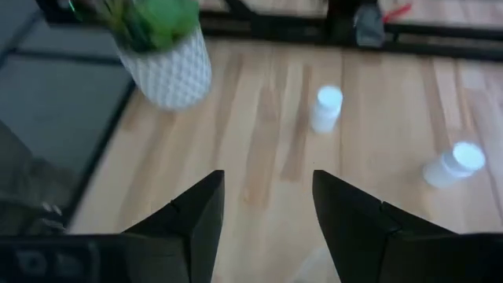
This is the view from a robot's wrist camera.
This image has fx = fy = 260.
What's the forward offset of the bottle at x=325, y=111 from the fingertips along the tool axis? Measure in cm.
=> 26.0
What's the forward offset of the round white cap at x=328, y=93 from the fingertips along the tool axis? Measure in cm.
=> 26.8
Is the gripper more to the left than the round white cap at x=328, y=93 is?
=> yes
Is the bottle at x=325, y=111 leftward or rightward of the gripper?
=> right
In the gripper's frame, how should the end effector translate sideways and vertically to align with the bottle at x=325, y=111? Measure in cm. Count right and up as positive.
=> (9.6, -3.1)
